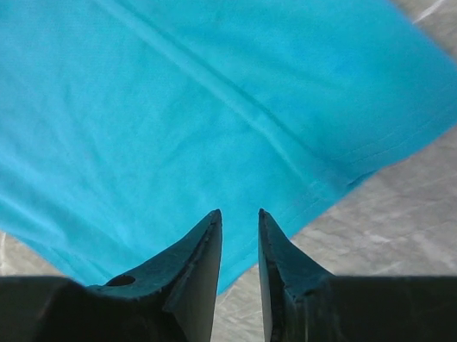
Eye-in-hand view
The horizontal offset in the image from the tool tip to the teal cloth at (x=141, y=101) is 6.3 centimeters to the left.
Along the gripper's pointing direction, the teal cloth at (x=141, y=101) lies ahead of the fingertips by 8.9 centimeters.
